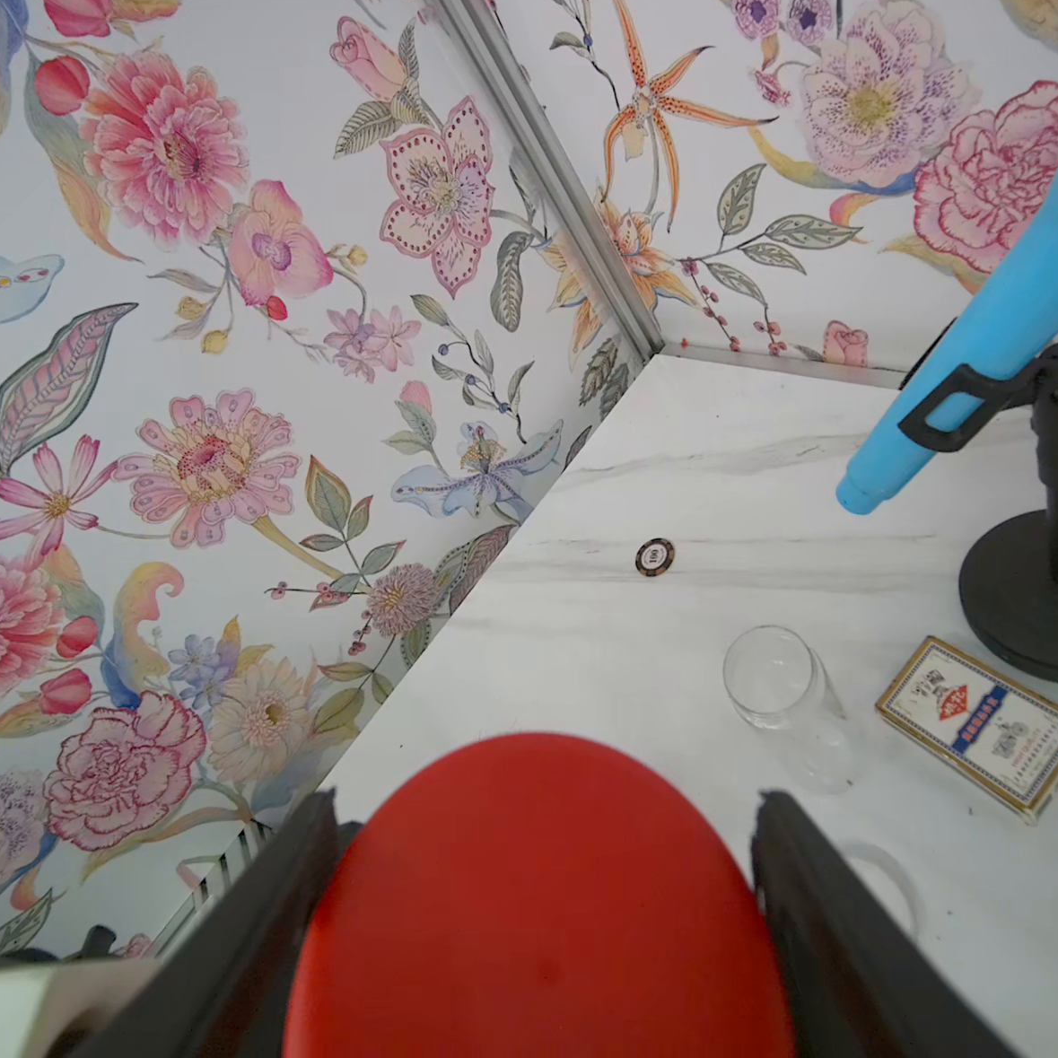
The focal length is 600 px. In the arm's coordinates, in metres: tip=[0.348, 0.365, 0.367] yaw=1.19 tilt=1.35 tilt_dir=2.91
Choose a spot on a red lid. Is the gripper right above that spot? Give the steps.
Red lid: pixel (538, 917)
Going straight down, the gripper lands at: (549, 840)
Gap right in the image ≈ 0.006 m
Gap up in the image ≈ -0.014 m
Image right, in the arm's axes = (cos(yaw), sin(yaw)) = (cos(1.19), sin(1.19)) = (0.372, 0.928)
Image up, in the arm's axes = (-sin(yaw), cos(yaw)) = (-0.928, 0.372)
Move = gap right × image right + gap up × image up = 0.006 × (0.372, 0.928) + (-0.014) × (-0.928, 0.372) = (0.015, 0.000) m
Goal = tip + move = (0.348, 0.365) + (0.015, 0.000) = (0.363, 0.365) m
Length of the move = √(0.015² + 0.000²) = 0.015 m
Lined up (within 0.02 m)? 0.015 < 0.02, so yes
